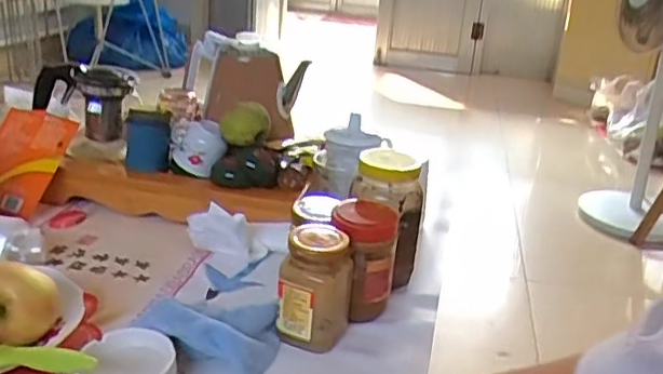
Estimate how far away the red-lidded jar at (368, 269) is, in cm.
73.0
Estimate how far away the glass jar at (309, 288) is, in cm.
67.5
